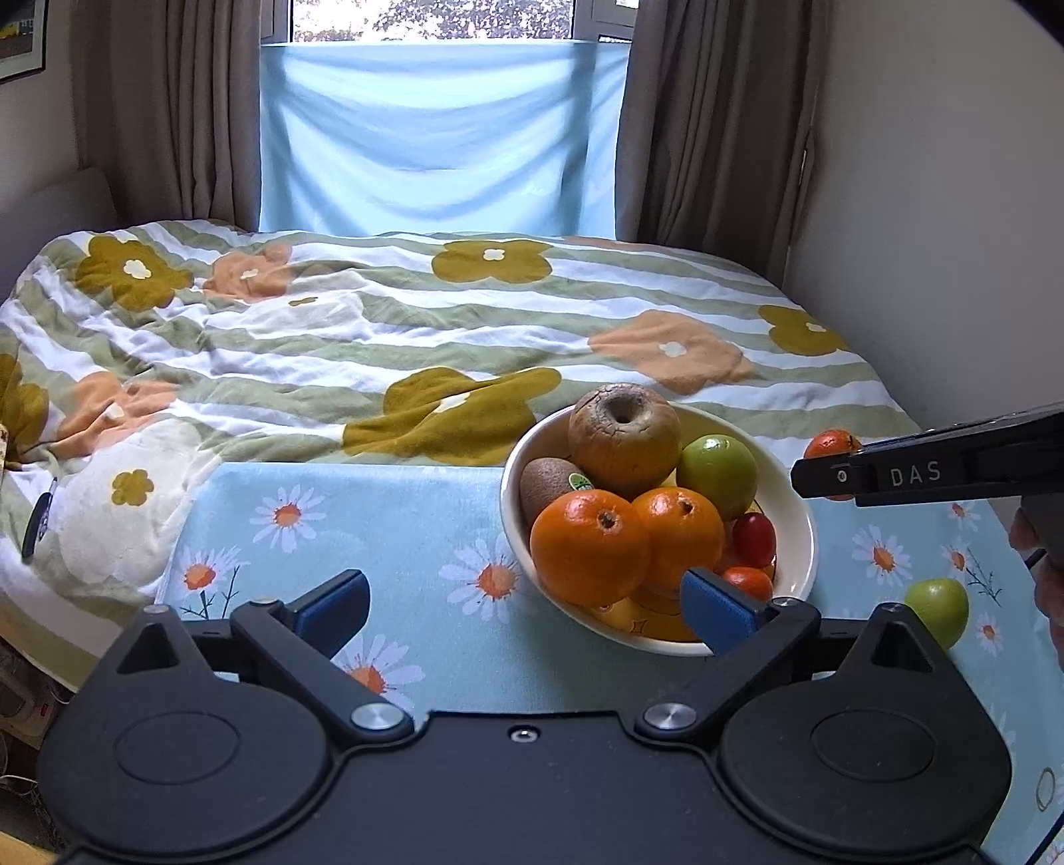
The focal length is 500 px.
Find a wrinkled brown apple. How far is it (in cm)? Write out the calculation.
Pixel: (622, 432)
Edge pixels: (583, 398), (667, 475)
Span in pixels = sqrt((667 - 583)^2 + (475 - 398)^2) = 114 px
Physical span ≈ 7.0 cm
Distance = focal length * physical span / span in pixels = 500 * 7.0 / 114 = 30.7 cm
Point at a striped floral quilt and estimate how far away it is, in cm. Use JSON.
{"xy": [399, 319], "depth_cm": 85.0}
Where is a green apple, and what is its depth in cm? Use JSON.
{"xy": [719, 476], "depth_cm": 28.0}
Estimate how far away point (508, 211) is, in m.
1.389
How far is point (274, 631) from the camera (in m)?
0.083
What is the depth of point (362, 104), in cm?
111.3
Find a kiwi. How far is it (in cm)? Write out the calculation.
Pixel: (542, 482)
Edge pixels: (520, 506), (573, 464)
Span in pixels = sqrt((573 - 520)^2 + (506 - 464)^2) = 68 px
Physical span ≈ 3.9 cm
Distance = focal length * physical span / span in pixels = 500 * 3.9 / 68 = 28.7 cm
